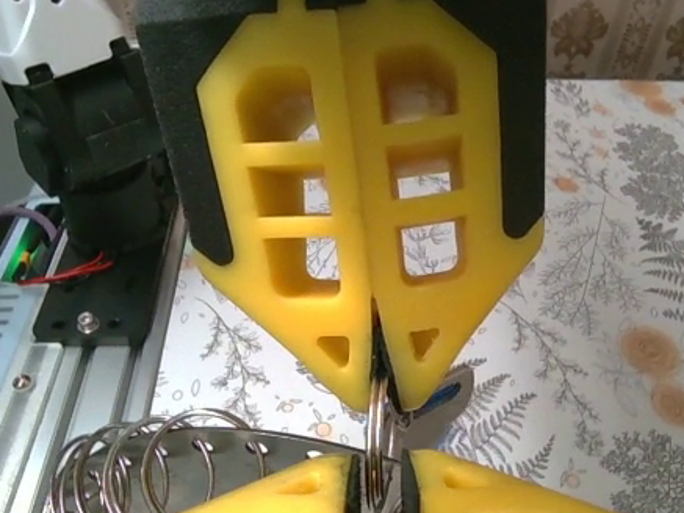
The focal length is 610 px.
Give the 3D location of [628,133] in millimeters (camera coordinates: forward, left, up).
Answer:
(578, -279, 120)

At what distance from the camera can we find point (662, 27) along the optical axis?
2.269ft

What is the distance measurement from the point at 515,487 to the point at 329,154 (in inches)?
1.95

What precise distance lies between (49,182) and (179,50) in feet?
1.066

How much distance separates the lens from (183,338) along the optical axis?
404 millimetres

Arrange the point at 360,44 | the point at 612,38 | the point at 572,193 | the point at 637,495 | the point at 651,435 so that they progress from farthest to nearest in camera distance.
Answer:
the point at 612,38, the point at 572,193, the point at 651,435, the point at 637,495, the point at 360,44

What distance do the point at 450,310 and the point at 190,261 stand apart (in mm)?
381

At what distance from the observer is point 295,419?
0.363 meters

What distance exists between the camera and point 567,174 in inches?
20.89

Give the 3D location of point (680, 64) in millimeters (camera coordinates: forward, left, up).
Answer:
(727, -418, 238)

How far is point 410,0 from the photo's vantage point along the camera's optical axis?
0.077 metres

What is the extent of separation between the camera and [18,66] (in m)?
0.331

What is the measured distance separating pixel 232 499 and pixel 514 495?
34 millimetres

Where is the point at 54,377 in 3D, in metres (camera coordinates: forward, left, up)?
(0.383, 0.176, -0.074)

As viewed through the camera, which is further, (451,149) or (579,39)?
(579,39)

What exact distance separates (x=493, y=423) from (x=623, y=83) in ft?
1.497

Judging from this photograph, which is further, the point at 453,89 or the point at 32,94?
the point at 32,94

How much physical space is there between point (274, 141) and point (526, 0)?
0.041 metres

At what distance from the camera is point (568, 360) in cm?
39.3

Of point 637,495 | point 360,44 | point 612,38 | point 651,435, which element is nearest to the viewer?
point 360,44

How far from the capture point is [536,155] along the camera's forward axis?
3.29 inches

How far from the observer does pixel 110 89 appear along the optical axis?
0.357 m

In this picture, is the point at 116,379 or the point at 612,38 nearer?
the point at 116,379
